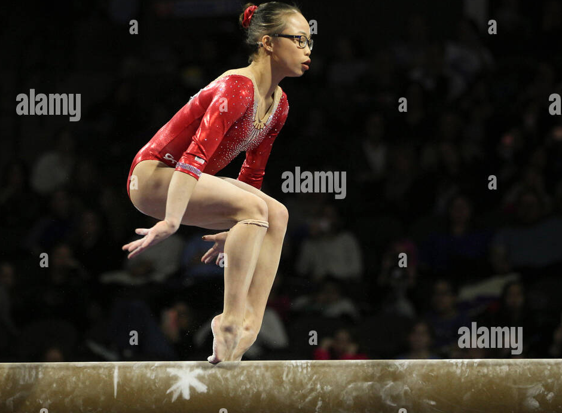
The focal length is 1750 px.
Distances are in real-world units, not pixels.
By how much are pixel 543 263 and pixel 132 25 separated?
3.80 meters

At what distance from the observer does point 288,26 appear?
6741mm

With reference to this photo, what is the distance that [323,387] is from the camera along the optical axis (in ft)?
21.7

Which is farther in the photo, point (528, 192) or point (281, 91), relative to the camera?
point (528, 192)

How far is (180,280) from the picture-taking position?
10.7m

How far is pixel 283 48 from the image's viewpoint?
6710 mm

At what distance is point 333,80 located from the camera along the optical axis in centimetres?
1308

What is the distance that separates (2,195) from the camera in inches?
488

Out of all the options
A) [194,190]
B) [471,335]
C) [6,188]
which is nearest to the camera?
[194,190]

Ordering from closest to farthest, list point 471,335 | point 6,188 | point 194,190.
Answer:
point 194,190
point 471,335
point 6,188

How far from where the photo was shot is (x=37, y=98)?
36.7 feet

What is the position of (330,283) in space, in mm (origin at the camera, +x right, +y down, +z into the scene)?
(315, 483, 11010)

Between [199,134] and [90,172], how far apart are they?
19.2 ft

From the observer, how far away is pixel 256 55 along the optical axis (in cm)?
681

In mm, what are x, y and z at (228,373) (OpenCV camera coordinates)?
(-201, 635, 6624)

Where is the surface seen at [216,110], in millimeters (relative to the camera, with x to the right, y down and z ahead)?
(-236, -351, 6370)

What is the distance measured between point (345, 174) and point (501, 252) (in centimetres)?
134

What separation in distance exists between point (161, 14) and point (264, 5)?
332 inches

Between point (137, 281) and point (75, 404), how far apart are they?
421 cm

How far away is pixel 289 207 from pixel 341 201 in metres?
0.43

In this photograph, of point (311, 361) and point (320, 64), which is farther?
point (320, 64)

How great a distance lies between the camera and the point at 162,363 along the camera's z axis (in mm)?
6688

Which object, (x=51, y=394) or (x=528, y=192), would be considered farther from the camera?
(x=528, y=192)
